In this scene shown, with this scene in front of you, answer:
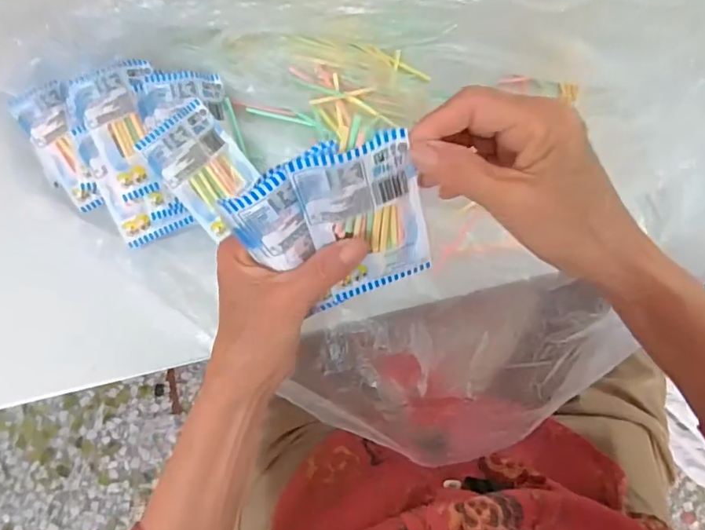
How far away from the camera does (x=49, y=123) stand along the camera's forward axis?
1.360 ft

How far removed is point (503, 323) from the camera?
1.474ft

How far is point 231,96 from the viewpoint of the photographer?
442 millimetres

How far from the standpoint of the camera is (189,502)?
301 millimetres

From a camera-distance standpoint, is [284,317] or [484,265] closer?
[284,317]

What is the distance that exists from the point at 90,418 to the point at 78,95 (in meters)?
0.81

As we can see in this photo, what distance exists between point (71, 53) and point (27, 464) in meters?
0.93

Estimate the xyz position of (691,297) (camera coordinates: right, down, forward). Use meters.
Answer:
(0.162, 0.015, 0.250)

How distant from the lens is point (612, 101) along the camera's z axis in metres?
0.43

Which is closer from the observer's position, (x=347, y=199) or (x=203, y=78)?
(x=347, y=199)

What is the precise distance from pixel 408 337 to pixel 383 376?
3.7 cm

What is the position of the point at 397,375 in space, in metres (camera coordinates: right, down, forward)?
(0.036, 0.089, 0.425)

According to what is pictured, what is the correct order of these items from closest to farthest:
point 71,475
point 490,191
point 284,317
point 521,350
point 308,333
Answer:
point 490,191, point 284,317, point 308,333, point 521,350, point 71,475

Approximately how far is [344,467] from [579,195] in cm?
33.8

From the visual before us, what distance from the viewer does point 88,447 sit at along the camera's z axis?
3.360 feet

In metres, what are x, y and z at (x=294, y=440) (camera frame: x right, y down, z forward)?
(-0.055, 0.165, 0.498)

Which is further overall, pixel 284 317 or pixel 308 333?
pixel 308 333

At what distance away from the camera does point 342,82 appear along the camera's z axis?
450mm

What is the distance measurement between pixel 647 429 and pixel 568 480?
105mm

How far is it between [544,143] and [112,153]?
1.060 ft

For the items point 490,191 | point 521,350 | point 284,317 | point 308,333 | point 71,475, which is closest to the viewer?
point 490,191

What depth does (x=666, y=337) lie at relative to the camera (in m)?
0.27

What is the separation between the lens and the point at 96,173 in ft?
1.36
